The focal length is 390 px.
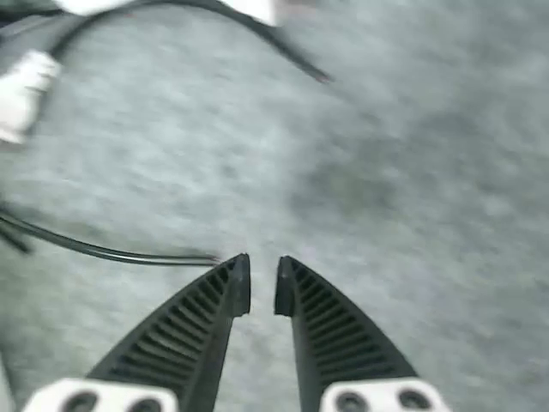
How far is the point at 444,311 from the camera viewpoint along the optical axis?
0.158 metres

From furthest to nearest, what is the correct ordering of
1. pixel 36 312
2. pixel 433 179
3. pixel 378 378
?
pixel 36 312 → pixel 433 179 → pixel 378 378

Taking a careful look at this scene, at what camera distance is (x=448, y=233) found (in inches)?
6.08

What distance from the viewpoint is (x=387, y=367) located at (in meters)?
0.084

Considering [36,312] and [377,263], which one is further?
[36,312]

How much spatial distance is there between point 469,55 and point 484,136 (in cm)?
3.1

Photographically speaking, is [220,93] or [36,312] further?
[36,312]

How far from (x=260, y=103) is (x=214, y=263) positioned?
70mm

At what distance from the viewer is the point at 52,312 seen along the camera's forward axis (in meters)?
0.179

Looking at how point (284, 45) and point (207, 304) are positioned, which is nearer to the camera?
point (207, 304)

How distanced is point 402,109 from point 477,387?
117 millimetres

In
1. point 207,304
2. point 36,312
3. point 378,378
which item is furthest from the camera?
point 36,312

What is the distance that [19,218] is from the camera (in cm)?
17.5

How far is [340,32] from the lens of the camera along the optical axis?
151 mm

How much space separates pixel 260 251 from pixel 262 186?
0.027 m

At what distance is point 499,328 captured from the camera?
15.6 cm

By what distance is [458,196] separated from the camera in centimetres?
15.2

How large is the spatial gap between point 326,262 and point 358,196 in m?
0.030

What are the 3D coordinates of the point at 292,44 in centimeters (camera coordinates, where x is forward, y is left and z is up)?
(15.3, -0.4, 6.4)

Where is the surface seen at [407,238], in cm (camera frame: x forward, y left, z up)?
(15.6, -5.0, -1.3)

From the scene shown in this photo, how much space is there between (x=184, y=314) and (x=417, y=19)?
133mm

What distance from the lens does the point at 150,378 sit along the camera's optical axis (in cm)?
7.9

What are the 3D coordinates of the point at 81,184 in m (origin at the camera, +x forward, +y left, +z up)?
(0.170, 0.088, 0.010)
